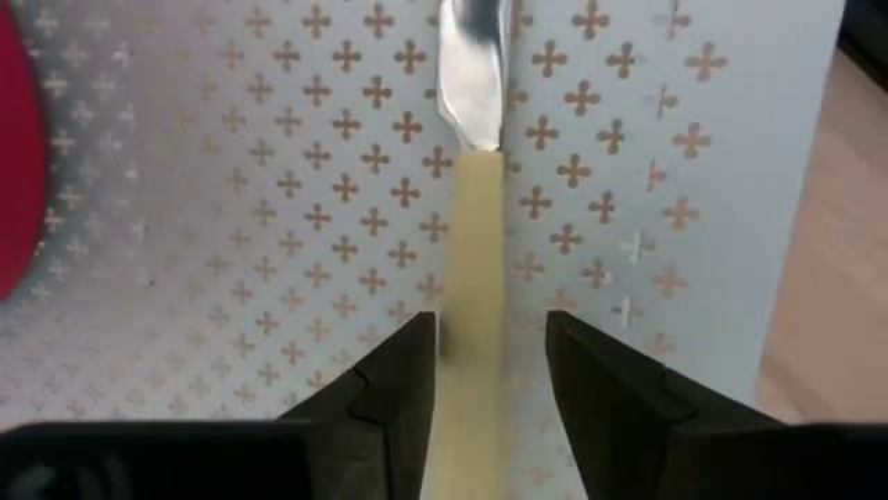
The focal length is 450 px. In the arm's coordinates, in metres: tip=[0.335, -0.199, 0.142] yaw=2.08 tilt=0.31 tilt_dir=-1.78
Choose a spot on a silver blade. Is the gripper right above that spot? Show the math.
Silver blade: at (475, 86)
Where the gripper would land: (489, 327)
Error right in the image ≈ -0.003 m
Error up in the image ≈ 0.056 m
Image right, in the arm's axes = (cos(yaw), sin(yaw)) = (cos(2.08), sin(2.08)) = (-0.487, 0.873)
Image up, in the arm's axes = (-sin(yaw), cos(yaw)) = (-0.873, -0.487)
Move = error right × image right + error up × image up = -0.003 × (-0.487, 0.873) + 0.056 × (-0.873, -0.487) = (-0.047, -0.030) m
New position = tip + move = (0.335, -0.199) + (-0.047, -0.030) = (0.288, -0.229) m
Length of the move = √((-0.047)² + (-0.030)²) = 0.056 m
Lined up (within 0.02 m)? 0.056 ≥ 0.02, so no
